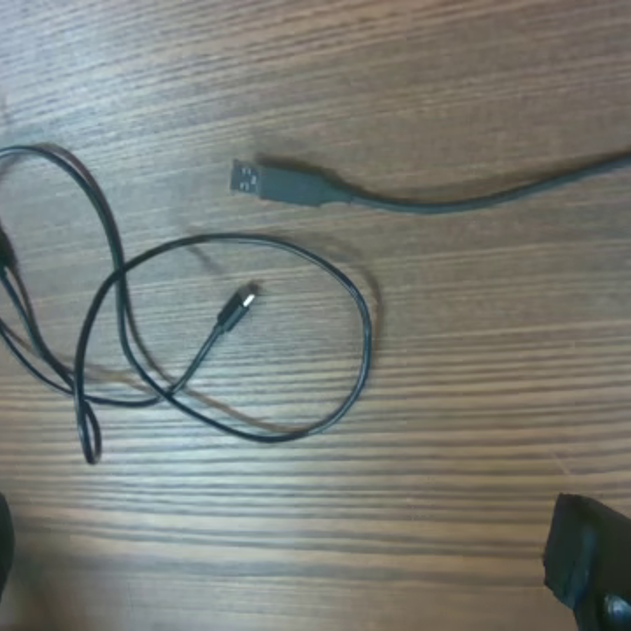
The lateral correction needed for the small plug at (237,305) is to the left.
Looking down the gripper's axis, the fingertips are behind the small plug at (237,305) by 6.4 inches.
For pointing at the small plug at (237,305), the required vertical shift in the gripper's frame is down.
